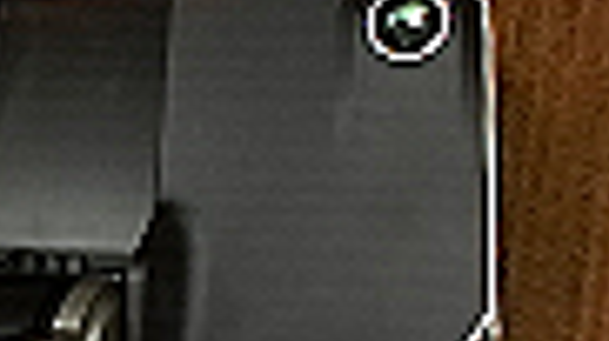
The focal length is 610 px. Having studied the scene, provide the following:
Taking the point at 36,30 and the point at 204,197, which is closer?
the point at 204,197

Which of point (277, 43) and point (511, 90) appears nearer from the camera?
point (277, 43)

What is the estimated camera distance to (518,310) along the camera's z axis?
65.3 centimetres

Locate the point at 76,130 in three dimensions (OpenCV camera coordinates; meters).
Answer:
(-0.187, -0.033, 0.477)

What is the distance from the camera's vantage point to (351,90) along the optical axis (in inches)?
16.69

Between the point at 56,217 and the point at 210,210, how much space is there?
138 millimetres

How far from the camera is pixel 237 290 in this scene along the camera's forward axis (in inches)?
15.88

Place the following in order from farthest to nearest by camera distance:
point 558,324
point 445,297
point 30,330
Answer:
point 558,324
point 445,297
point 30,330

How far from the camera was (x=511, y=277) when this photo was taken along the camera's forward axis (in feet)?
2.15

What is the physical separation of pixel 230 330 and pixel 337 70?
0.633 feet

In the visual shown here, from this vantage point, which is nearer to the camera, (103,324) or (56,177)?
(103,324)

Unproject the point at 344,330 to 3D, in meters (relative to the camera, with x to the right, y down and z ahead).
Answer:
(0.025, 0.104, 0.397)

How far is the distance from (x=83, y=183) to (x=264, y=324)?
186mm

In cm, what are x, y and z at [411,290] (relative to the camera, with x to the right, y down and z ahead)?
(6.7, 7.7, 39.9)

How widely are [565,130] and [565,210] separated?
8.4cm

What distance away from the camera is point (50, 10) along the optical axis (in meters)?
0.51

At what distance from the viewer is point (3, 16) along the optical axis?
513 millimetres

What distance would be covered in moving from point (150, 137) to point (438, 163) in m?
0.22

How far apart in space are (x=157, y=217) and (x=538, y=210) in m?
0.42

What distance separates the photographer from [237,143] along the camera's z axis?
1.391 feet

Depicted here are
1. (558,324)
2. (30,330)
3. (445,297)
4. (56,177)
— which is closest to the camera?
(30,330)

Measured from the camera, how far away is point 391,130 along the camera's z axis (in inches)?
16.40

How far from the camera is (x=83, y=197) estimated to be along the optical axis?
460 millimetres
